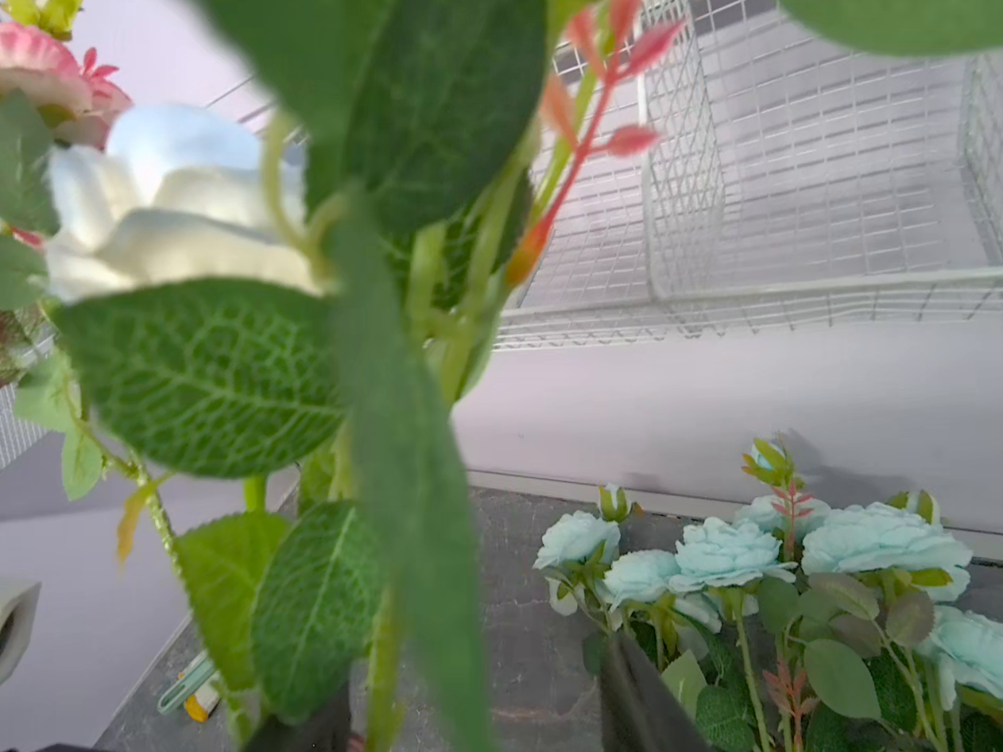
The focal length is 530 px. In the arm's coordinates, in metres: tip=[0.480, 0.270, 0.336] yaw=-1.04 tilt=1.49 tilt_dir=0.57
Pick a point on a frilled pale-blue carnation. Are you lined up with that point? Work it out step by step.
Frilled pale-blue carnation: pixel (866, 539)
Where the gripper would land if lowered straight down: (470, 673)
Gap right in the picture ≈ 0.145 m
Gap up in the picture ≈ 0.157 m
Picture right, in the arm's axes = (cos(yaw), sin(yaw)) = (cos(-1.04), sin(-1.04)) = (0.506, -0.862)
Picture up, in the arm's axes = (-sin(yaw), cos(yaw)) = (0.862, 0.506)
Move = gap right × picture right + gap up × picture up = 0.145 × (0.506, -0.862) + 0.157 × (0.862, 0.506) = (0.209, -0.046) m
Target = tip + move = (0.480, 0.270) + (0.209, -0.046) = (0.689, 0.224) m
Length of the move = √(0.209² + (-0.046)²) = 0.214 m
Lined up (within 0.02 m)? 0.214 ≥ 0.02, so no
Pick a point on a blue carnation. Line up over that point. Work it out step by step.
Blue carnation: pixel (723, 555)
Where the gripper would land if lowered straight down: (470, 673)
Gap right in the picture ≈ 0.073 m
Gap up in the picture ≈ 0.186 m
Picture right, in the arm's axes = (cos(yaw), sin(yaw)) = (cos(-1.04), sin(-1.04)) = (0.506, -0.862)
Picture up, in the arm's axes = (-sin(yaw), cos(yaw)) = (0.862, 0.506)
Move = gap right × picture right + gap up × picture up = 0.073 × (0.506, -0.862) + 0.186 × (0.862, 0.506) = (0.197, 0.031) m
Target = tip + move = (0.480, 0.270) + (0.197, 0.031) = (0.677, 0.301) m
Length of the move = √(0.197² + 0.031²) = 0.199 m
Lined up already (within 0.02 m)? 0.199 ≥ 0.02, so no
